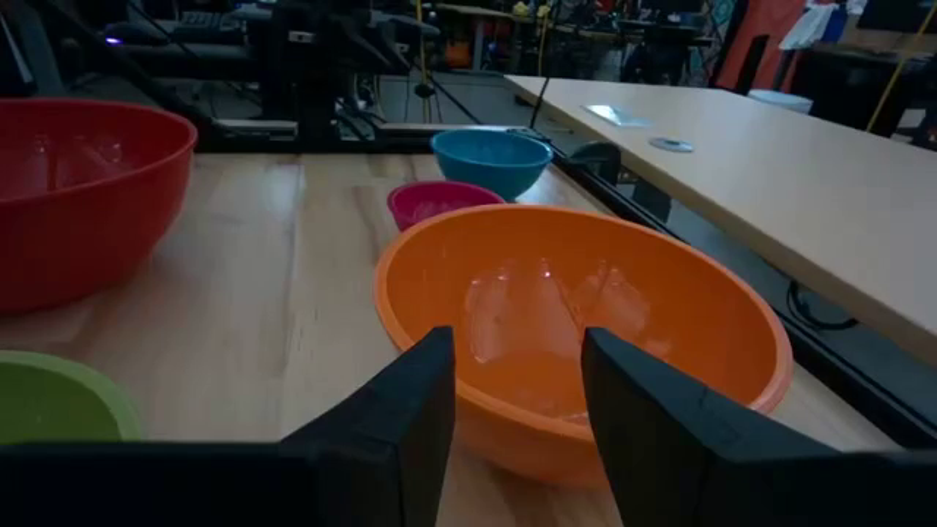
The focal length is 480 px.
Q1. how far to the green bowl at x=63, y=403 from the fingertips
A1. About 236 millimetres.

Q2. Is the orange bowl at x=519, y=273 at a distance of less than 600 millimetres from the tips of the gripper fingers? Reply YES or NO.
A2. YES.

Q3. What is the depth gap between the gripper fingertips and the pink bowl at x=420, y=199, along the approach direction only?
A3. About 390 millimetres.

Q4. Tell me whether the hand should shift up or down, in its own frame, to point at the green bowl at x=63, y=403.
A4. Down.

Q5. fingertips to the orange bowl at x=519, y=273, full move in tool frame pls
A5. 24 millimetres to the right, then 75 millimetres down, then 237 millimetres forward.

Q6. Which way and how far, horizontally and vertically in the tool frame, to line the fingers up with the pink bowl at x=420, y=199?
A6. 64 millimetres to the left, then 53 millimetres down.

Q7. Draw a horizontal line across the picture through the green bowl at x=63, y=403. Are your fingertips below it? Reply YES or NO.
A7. NO.

